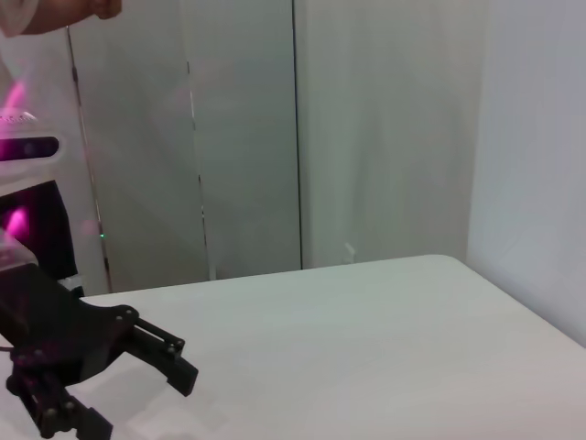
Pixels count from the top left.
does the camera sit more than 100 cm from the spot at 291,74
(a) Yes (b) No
a
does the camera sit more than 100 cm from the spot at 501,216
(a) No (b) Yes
a
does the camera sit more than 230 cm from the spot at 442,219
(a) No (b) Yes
a
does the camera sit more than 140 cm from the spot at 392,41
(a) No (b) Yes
a
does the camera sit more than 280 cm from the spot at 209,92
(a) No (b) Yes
a
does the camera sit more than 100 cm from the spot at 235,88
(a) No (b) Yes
b
